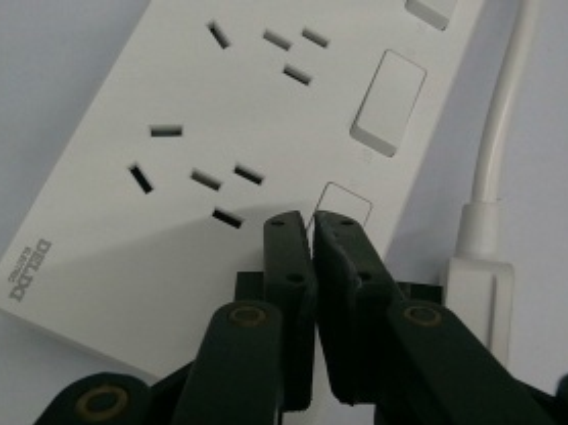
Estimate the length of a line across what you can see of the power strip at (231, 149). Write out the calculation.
True size ≈ 8.4 cm
Opposite edges: (108, 78), (390, 241)
Size in pixels = √((390 - 108)² + (241 - 78)²) = 326 px
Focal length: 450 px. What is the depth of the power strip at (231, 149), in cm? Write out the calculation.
Depth = focal length × true size / size in pixels = 450 × 8.4 / 326 = 11.6 cm
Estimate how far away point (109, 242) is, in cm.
10.7
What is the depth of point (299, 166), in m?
0.118
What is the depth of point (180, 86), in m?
0.114
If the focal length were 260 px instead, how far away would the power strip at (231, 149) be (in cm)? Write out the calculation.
Depth = focal length × true size / size in pixels = 260 × 8.4 / 326 = 6.7 cm
